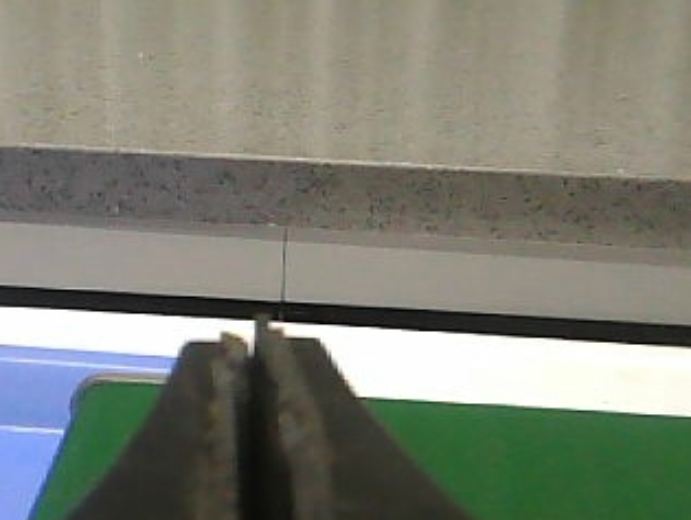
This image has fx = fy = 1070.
### How far does the camera sit from the spot at (x=196, y=108)?
Depth: 641 millimetres.

### What depth does the camera see the spot at (x=134, y=453) at?
90 millimetres.

### Any idea how far the spot at (x=378, y=369) is from the spot at (x=196, y=108)?
Roughly 198 millimetres.

### Would the spot at (x=150, y=93) be more than 1000 millimetres from the camera in this shot? Write 1 for yes and 0 for no.
0

